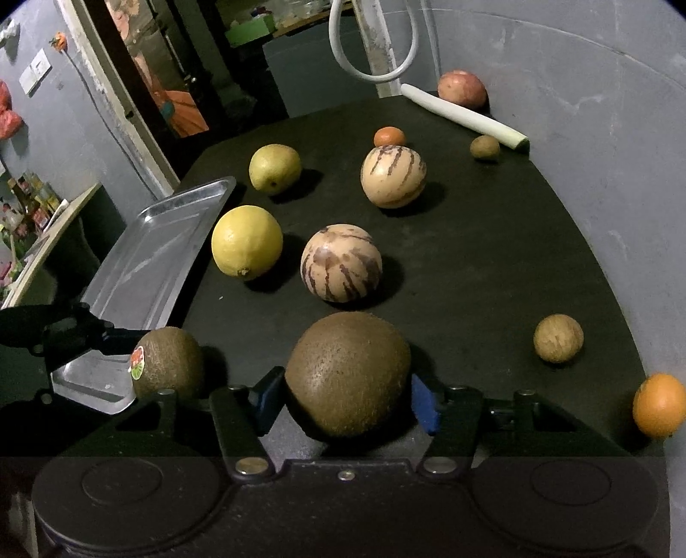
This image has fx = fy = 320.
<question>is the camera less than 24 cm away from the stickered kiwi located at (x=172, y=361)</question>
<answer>Yes.</answer>
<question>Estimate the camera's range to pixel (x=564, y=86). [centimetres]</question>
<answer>15.8 cm.</answer>
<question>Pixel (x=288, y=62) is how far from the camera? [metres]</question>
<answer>0.874 m.</answer>
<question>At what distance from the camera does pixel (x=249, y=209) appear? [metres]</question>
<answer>0.226 m.</answer>
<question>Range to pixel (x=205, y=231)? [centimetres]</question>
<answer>29.5 cm.</answer>
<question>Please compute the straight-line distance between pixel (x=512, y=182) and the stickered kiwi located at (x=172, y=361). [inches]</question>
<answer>11.8 in.</answer>
